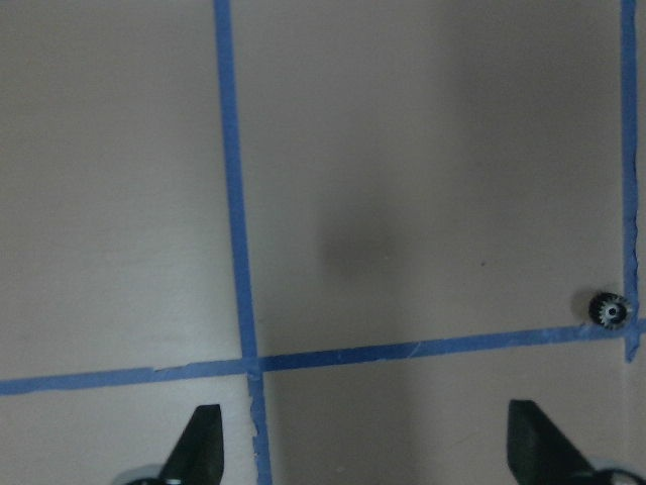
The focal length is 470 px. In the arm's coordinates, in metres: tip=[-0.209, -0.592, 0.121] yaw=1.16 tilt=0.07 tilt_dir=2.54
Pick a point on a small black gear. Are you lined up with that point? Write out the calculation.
Small black gear: at (611, 310)
Spot straight below the gripper: (344, 324)
Offset right in the image ≈ 0.168 m
Offset up in the image ≈ 0.007 m
Image right, in the arm's axes = (cos(yaw), sin(yaw)) = (cos(1.16), sin(1.16)) = (0.399, 0.917)
Image up, in the arm's axes = (-sin(yaw), cos(yaw)) = (-0.917, 0.399)
Move = offset right * image right + offset up * image up = 0.168 * (0.399, 0.917) + 0.007 * (-0.917, 0.399) = (0.061, 0.157) m
New position = tip + move = (-0.209, -0.592) + (0.061, 0.157) = (-0.148, -0.435) m
Distance to move = sqrt(0.061^2 + 0.157^2) = 0.168 m
Lined up (within 0.02 m)? 0.168 >= 0.02, so no
